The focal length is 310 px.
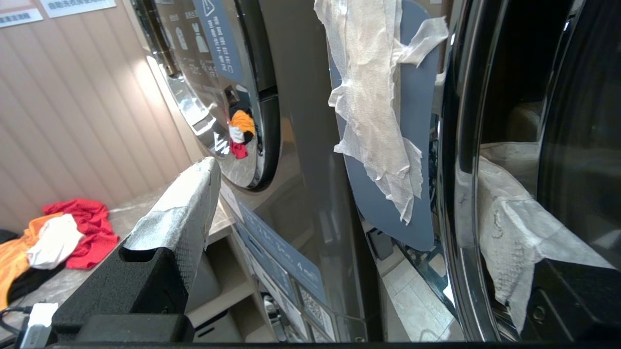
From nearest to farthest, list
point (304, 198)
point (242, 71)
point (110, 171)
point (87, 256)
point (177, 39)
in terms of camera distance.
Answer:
point (242, 71), point (304, 198), point (177, 39), point (87, 256), point (110, 171)

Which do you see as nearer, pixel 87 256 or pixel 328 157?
pixel 328 157

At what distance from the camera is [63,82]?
3.344 feet

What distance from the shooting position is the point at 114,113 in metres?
1.12

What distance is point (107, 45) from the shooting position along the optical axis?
104.0cm

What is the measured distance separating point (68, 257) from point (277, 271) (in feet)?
2.54

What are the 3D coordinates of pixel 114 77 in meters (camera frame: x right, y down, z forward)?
(-0.675, -0.336, 1.084)

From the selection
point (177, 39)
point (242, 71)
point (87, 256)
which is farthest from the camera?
point (87, 256)

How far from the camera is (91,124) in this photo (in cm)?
110.4

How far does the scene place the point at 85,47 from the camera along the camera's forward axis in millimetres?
1014

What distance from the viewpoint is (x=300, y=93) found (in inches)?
11.77

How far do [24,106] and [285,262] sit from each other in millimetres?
1019

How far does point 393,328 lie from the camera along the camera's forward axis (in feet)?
1.04

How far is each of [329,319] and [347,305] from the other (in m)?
0.09

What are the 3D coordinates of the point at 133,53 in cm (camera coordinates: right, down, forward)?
(-61.1, -41.7, 108.1)

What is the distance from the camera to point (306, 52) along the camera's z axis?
0.27 m

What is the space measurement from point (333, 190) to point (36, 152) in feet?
3.87

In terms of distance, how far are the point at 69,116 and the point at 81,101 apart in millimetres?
64

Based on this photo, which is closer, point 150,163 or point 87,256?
point 87,256

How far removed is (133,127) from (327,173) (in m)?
1.08

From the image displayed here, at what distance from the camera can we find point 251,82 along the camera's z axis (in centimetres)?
31.0

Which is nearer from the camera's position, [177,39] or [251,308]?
[177,39]

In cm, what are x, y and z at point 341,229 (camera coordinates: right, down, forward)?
(3.4, 6.5, 38.6)
